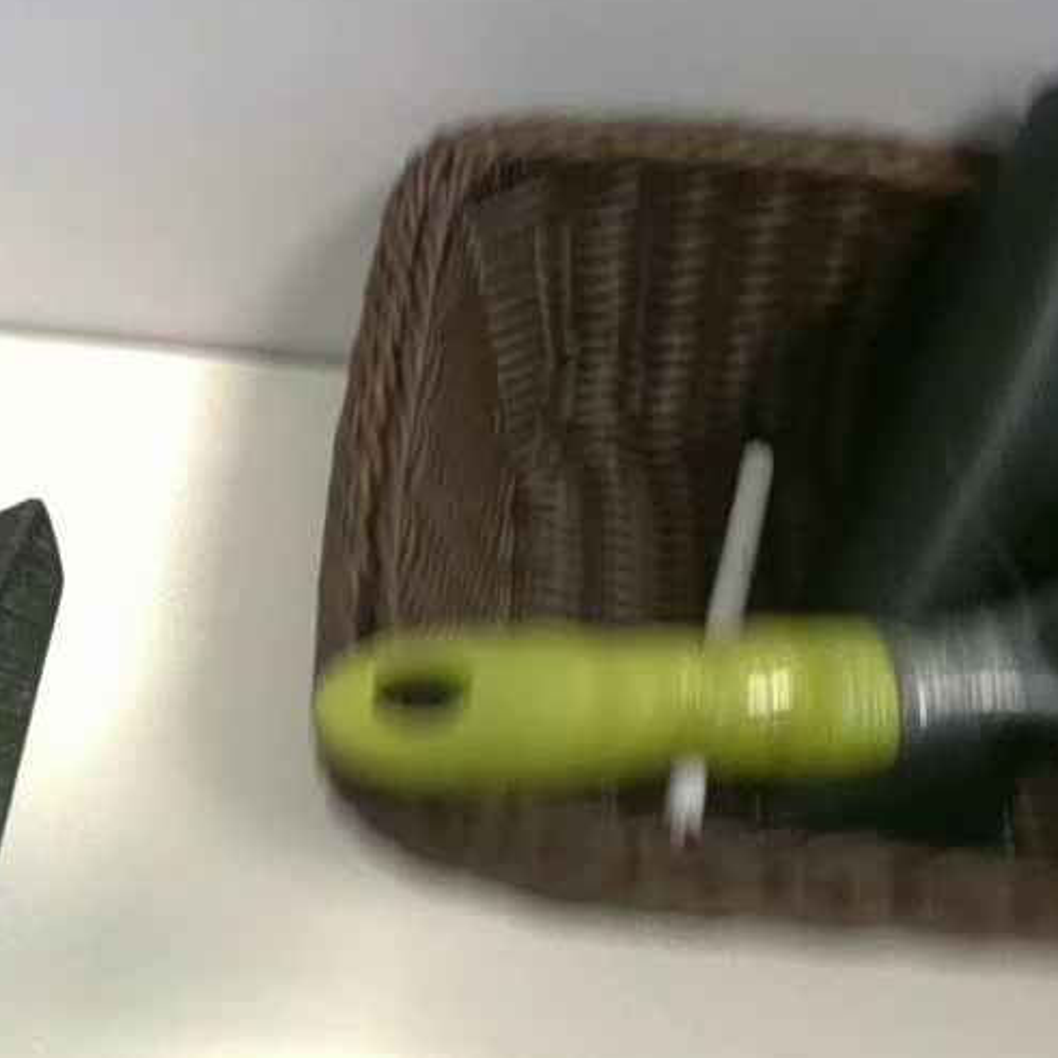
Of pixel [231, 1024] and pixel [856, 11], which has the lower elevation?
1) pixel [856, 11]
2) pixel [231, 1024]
2

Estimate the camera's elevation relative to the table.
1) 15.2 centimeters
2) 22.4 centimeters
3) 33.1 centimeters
3

